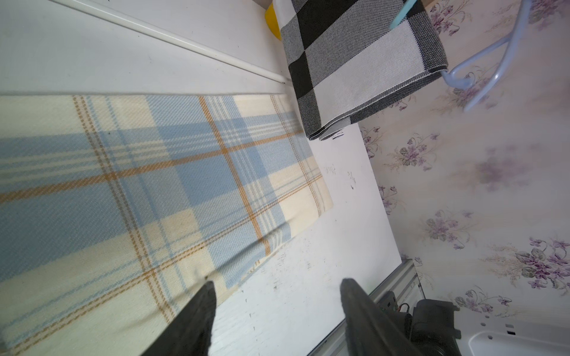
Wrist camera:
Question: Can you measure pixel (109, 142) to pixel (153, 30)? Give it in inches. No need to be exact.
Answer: Roughly 7 inches.

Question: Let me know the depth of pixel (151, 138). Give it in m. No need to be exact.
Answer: Depth: 0.23 metres.

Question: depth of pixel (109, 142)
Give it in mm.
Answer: About 203 millimetres from the camera.

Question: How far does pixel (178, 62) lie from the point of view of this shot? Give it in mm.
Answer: That's 301 millimetres.

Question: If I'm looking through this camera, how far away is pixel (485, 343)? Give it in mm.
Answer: About 286 millimetres.

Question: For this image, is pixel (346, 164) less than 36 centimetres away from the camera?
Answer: no

